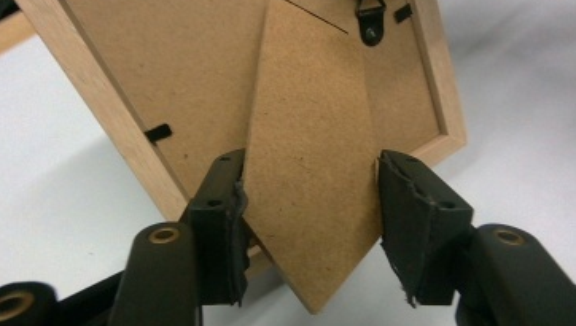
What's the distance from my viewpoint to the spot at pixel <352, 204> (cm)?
8.5 centimeters
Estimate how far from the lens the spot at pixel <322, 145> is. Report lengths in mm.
90 millimeters
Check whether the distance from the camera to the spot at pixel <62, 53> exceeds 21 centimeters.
no
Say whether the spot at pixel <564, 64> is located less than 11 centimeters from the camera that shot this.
no
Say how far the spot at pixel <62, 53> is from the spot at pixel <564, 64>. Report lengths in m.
0.230 meters
